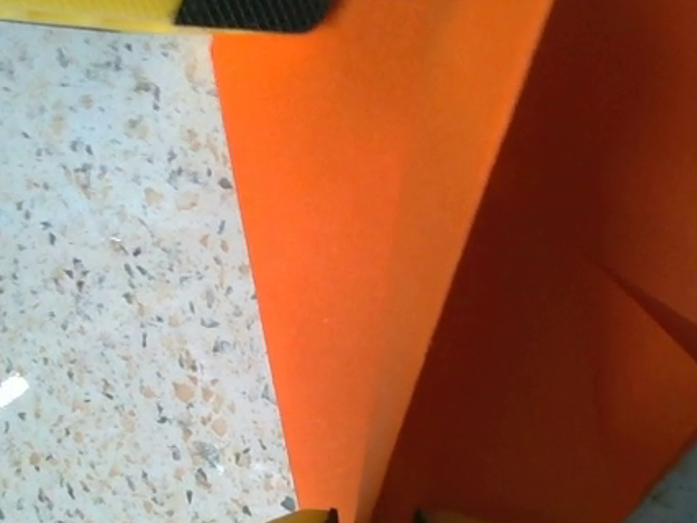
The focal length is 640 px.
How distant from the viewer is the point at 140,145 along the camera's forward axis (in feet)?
0.414

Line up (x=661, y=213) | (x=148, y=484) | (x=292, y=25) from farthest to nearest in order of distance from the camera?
(x=148, y=484), (x=292, y=25), (x=661, y=213)

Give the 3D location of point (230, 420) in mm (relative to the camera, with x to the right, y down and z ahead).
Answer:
(-22, 30, 119)

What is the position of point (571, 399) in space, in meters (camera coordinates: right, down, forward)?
(0.029, 0.018, 0.082)

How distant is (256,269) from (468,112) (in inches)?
1.81

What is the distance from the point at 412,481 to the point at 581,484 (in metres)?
0.024

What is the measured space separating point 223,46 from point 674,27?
7.1cm

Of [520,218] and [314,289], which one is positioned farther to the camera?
[314,289]

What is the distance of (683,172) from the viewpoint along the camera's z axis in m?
0.076

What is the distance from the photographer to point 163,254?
0.410 ft

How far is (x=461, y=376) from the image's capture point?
0.288 feet

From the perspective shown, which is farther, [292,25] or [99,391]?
[99,391]

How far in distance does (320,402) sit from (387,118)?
47mm

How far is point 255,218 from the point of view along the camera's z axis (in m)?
0.112

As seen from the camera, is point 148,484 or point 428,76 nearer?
point 428,76

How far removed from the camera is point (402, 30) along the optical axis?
0.094m

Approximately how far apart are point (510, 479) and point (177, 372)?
0.226 feet

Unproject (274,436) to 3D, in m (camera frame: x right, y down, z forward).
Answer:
(-0.013, 0.032, 0.114)

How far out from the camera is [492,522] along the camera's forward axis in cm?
8.7

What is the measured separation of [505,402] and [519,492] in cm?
1.3

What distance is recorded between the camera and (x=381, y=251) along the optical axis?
0.324ft

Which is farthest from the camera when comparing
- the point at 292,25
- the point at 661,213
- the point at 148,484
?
the point at 148,484

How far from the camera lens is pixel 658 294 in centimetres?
7.6
